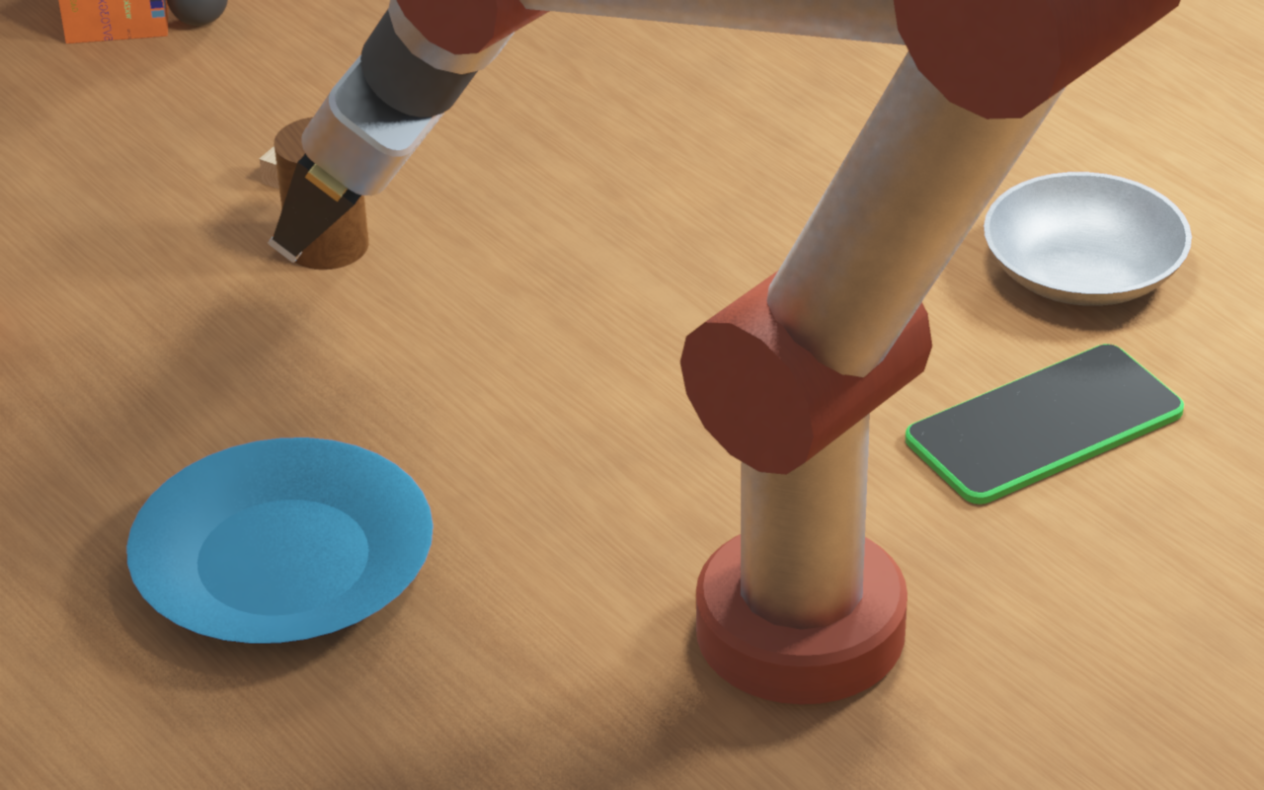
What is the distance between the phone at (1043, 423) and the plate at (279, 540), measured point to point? approximately 1.4 feet
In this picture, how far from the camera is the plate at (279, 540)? approximately 5.2 feet
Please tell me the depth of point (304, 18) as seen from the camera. approximately 6.6 feet
